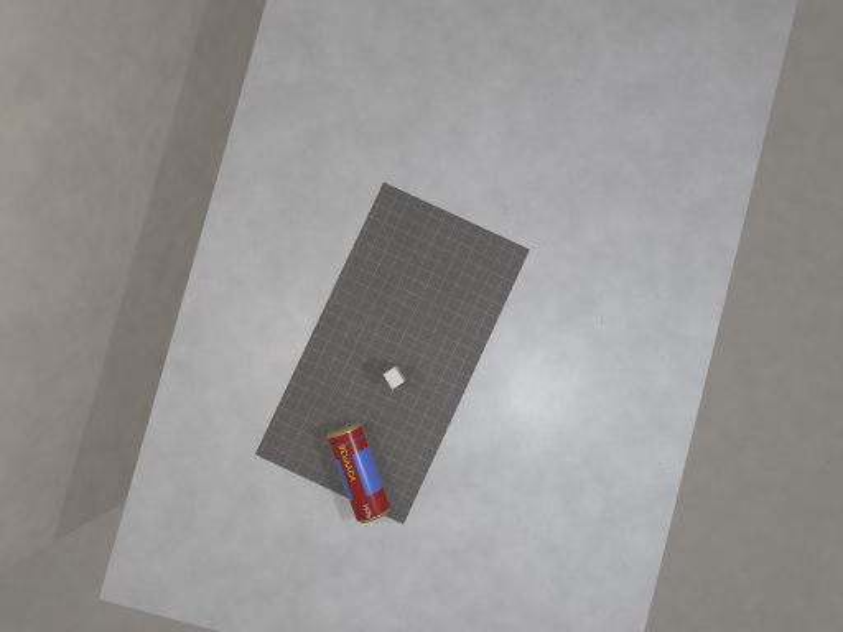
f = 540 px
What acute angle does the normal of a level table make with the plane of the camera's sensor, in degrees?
88
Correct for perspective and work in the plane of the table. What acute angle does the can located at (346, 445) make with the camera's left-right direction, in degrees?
70
